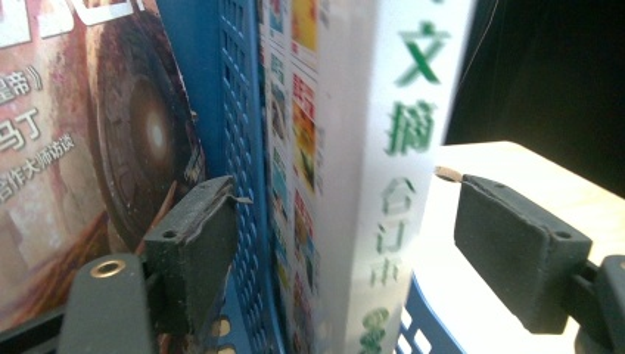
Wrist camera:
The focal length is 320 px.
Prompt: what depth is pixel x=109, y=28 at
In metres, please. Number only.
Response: 0.115

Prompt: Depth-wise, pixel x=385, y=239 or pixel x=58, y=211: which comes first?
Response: pixel x=385, y=239

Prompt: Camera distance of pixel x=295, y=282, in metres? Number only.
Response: 0.122

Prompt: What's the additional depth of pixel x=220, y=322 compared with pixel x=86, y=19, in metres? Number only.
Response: 0.134

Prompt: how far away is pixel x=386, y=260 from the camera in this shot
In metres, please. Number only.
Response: 0.060

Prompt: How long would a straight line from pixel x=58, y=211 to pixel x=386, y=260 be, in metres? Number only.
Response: 0.083

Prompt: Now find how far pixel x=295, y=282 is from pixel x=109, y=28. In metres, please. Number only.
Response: 0.116

